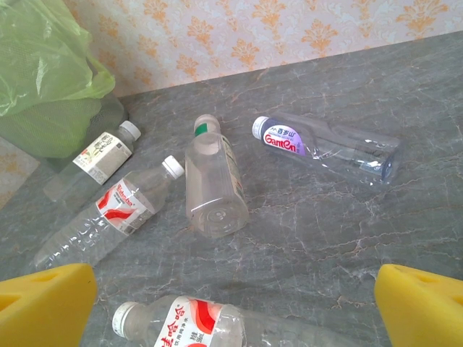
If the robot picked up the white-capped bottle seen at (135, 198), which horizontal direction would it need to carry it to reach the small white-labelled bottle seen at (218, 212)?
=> Right.
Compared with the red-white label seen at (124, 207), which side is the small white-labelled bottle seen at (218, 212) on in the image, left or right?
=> Right.
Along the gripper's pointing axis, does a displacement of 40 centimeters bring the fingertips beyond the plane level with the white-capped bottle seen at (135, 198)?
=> Yes.
